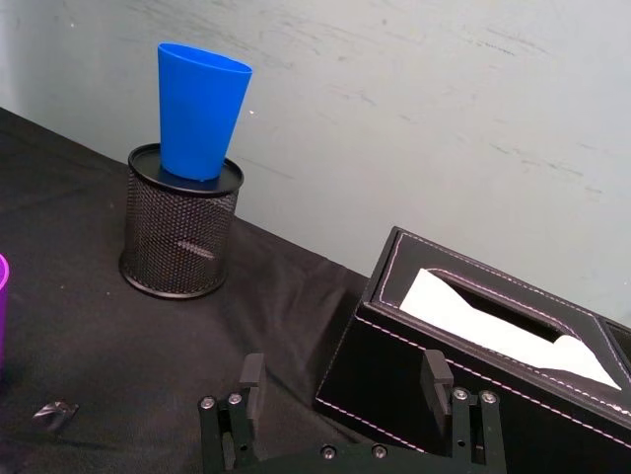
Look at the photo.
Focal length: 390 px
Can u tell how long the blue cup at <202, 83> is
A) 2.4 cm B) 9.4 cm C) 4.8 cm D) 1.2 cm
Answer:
B
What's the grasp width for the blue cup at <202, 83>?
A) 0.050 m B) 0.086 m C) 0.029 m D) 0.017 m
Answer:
A
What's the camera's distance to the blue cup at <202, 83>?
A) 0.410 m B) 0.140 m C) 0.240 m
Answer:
C
